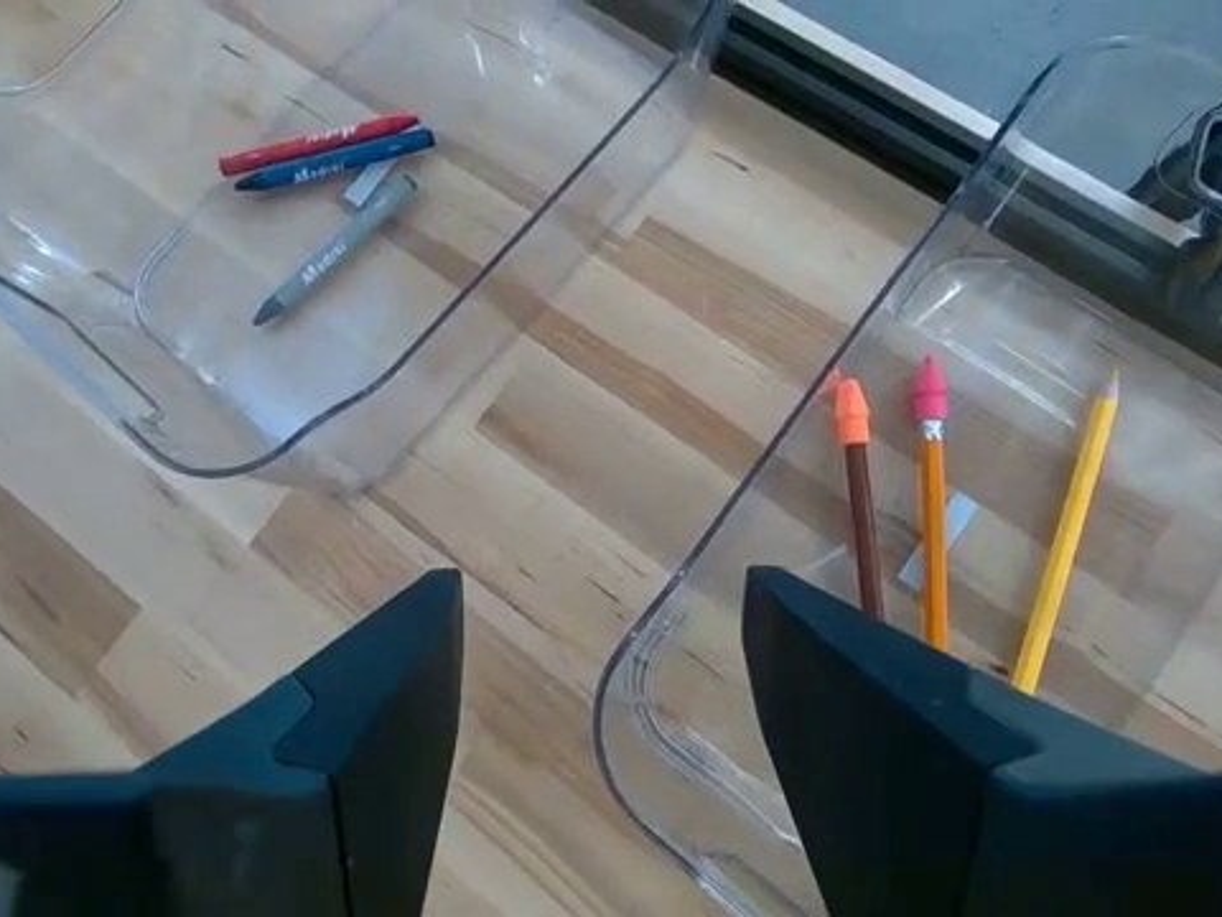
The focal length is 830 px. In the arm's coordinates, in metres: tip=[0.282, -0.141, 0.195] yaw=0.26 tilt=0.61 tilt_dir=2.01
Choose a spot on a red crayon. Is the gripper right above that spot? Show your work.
Red crayon: at (240, 164)
Spot straight below the gripper: (633, 641)
Error right in the image ≈ -0.164 m
Error up in the image ≈ 0.201 m
Image right, in the arm's axes = (cos(yaw), sin(yaw)) = (cos(0.26), sin(0.26)) = (0.966, 0.257)
Image up, in the arm's axes = (-sin(yaw), cos(yaw)) = (-0.257, 0.966)
Move = error right × image right + error up × image up = -0.164 × (0.966, 0.257) + 0.201 × (-0.257, 0.966) = (-0.210, 0.152) m
Target = tip + move = (0.282, -0.141) + (-0.210, 0.152) = (0.072, 0.011) m
Distance to move = √((-0.210)² + 0.152²) = 0.259 m
Lined up (within 0.02 m)? 0.259 ≥ 0.02, so no
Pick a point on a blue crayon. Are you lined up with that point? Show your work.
Blue crayon: at (319, 166)
Spot straight below the gripper: (633, 641)
Error right in the image ≈ -0.129 m
Error up in the image ≈ 0.199 m
Image right, in the arm's axes = (cos(yaw), sin(yaw)) = (cos(0.26), sin(0.26)) = (0.966, 0.257)
Image up, in the arm's axes = (-sin(yaw), cos(yaw)) = (-0.257, 0.966)
Move = error right × image right + error up × image up = -0.129 × (0.966, 0.257) + 0.199 × (-0.257, 0.966) = (-0.176, 0.159) m
Target = tip + move = (0.282, -0.141) + (-0.176, 0.159) = (0.106, 0.018) m
Distance to move = √((-0.176)² + 0.159²) = 0.237 m
Lined up (within 0.02 m)? 0.237 ≥ 0.02, so no
